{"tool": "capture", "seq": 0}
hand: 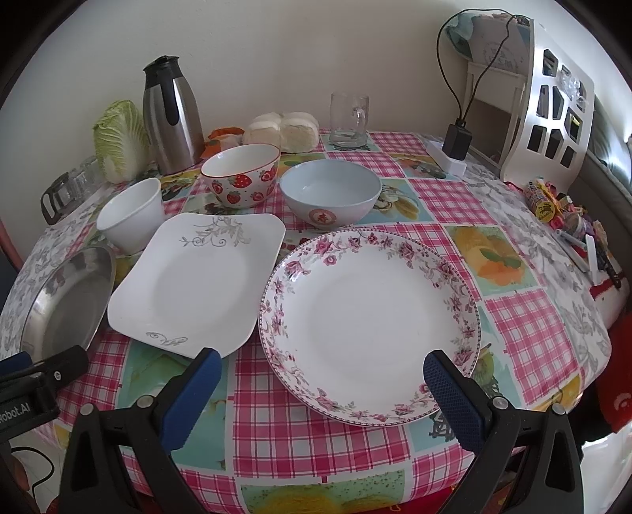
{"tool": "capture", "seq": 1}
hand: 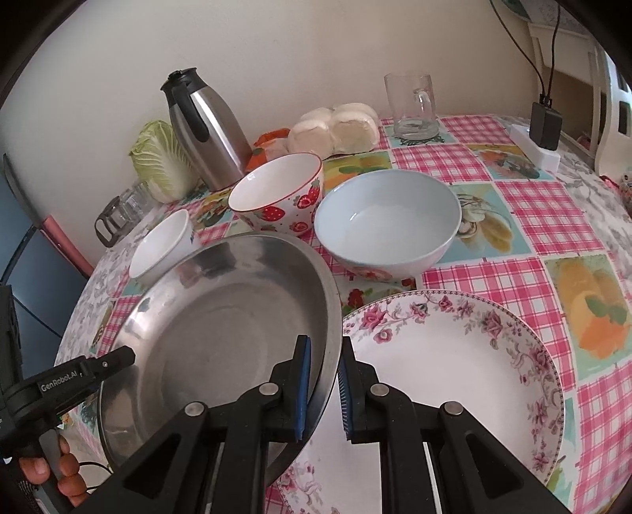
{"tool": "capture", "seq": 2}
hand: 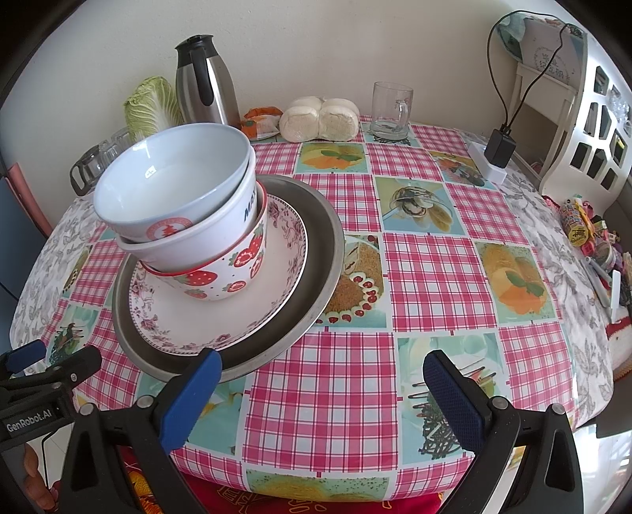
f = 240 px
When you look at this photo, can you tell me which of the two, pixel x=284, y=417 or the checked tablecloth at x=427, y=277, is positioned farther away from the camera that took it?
the checked tablecloth at x=427, y=277

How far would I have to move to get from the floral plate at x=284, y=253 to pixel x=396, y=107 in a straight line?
roughly 37.1 centimetres

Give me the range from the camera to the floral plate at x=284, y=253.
roughly 21.6 centimetres

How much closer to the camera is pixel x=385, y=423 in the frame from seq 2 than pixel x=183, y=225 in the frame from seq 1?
12.8 centimetres

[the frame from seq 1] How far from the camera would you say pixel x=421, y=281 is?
roughly 18.7 centimetres

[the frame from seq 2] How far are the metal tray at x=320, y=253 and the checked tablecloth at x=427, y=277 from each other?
roughly 12.7 centimetres

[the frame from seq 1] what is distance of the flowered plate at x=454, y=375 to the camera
roughly 13.1 centimetres

